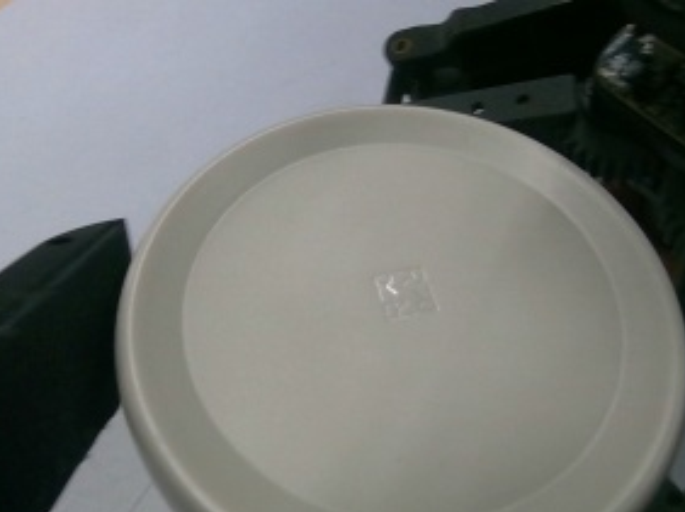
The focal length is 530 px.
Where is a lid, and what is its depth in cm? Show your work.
Location: (402, 345)
Opposite edges: (117, 340), (683, 348)
Span in the image = √((683 − 117)² + (348 − 340)²) = 566 px
True span ≈ 7.7 cm
Depth = focal length × true span ÷ span in the image = 530 × 7.7 ÷ 566 = 7.2 cm
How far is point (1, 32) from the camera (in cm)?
35.5
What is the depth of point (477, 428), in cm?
6.8
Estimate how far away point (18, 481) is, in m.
0.065
